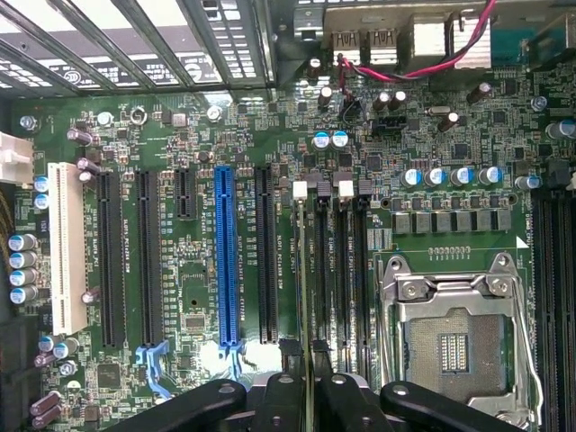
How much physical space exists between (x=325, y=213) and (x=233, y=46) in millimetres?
89

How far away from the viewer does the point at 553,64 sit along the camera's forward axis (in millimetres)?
181

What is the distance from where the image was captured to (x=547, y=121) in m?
0.185

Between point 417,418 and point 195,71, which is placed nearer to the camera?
point 417,418

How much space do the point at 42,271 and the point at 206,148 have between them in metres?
0.110

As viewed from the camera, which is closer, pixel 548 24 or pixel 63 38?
pixel 63 38

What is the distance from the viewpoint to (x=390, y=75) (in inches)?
7.00

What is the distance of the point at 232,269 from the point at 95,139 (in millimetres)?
102

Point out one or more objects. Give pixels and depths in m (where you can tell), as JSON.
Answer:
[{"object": "ram", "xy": [303, 271]}, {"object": "CPU socket", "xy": [454, 346], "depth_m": 0.182}]

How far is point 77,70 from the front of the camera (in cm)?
16.2

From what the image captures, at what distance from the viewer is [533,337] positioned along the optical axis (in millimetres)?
183

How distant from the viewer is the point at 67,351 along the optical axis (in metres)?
0.183

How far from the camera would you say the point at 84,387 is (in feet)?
0.616

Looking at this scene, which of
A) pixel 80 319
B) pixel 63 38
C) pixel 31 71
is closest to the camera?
pixel 63 38

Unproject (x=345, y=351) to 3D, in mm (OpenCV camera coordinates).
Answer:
(30, 68, 184)

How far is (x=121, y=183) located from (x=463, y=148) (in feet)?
0.598

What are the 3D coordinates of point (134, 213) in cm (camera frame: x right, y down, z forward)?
(-8.1, -0.3, 18.8)

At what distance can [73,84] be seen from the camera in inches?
6.91
